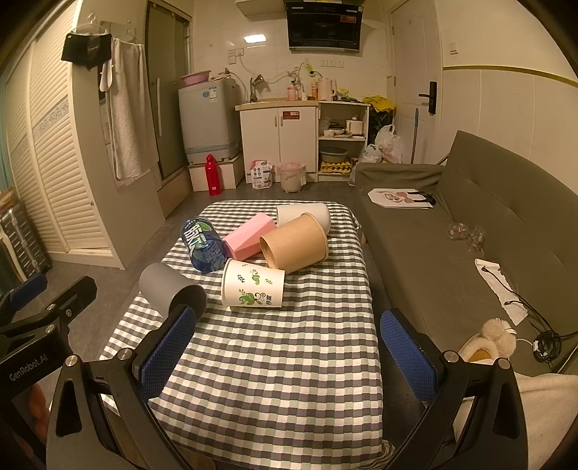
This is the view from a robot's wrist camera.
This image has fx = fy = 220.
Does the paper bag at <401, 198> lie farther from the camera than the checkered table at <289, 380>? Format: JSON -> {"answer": true}
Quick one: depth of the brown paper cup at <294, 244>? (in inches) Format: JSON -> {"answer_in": 13.3}
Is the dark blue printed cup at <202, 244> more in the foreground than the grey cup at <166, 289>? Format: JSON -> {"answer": false}
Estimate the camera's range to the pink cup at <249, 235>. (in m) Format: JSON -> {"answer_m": 0.390}
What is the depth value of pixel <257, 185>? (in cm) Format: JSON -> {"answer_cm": 203.3}
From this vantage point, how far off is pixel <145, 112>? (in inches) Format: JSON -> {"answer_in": 43.8}
